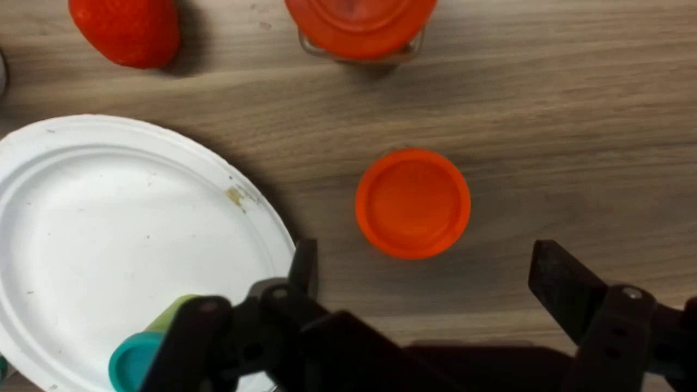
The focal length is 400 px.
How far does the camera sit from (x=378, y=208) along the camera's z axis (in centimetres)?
18.2

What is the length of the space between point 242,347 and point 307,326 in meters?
0.029

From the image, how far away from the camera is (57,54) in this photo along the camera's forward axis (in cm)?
22.1

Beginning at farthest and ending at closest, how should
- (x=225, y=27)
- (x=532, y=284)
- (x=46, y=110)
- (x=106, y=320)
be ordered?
(x=106, y=320) → (x=46, y=110) → (x=225, y=27) → (x=532, y=284)

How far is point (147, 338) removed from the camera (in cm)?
21.0

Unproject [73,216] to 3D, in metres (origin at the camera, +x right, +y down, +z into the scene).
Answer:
(-0.173, 0.011, 0.250)

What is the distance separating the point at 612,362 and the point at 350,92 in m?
0.171

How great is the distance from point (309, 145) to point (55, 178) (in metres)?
0.153

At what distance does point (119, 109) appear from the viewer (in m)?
0.228

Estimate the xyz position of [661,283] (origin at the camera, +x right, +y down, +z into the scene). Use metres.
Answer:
(0.186, 0.051, 0.239)

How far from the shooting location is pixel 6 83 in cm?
22.8

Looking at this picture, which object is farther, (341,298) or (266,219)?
(341,298)

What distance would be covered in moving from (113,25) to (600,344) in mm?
208

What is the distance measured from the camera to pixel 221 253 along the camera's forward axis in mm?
251

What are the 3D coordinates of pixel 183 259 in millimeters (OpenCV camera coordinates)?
(-106, 39, 254)

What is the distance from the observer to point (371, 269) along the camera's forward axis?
0.249 metres

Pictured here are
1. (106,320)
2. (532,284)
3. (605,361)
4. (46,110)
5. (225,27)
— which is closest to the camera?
(605,361)

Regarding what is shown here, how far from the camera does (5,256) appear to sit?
0.250 metres

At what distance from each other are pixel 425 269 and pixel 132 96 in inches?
7.83

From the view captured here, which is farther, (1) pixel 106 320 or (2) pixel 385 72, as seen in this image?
(1) pixel 106 320

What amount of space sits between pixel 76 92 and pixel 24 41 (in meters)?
0.036

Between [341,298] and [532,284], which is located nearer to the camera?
[532,284]

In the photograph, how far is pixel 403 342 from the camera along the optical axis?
0.870 feet
